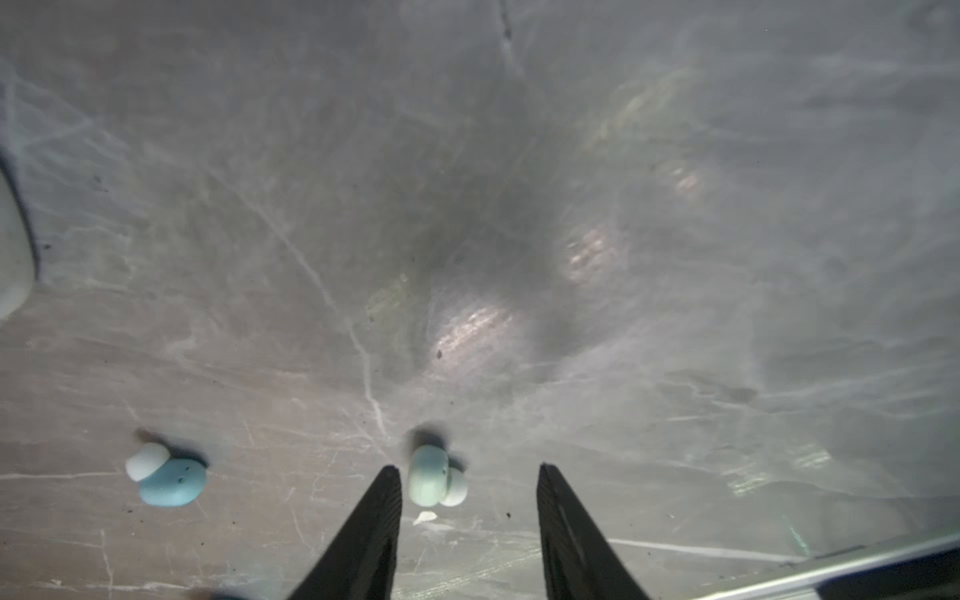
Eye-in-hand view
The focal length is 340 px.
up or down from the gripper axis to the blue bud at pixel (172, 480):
down
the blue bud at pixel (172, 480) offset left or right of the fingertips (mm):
111 left
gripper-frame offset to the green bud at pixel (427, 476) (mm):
13 left, 21 down, 17 forward
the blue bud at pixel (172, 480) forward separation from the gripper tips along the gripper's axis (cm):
2
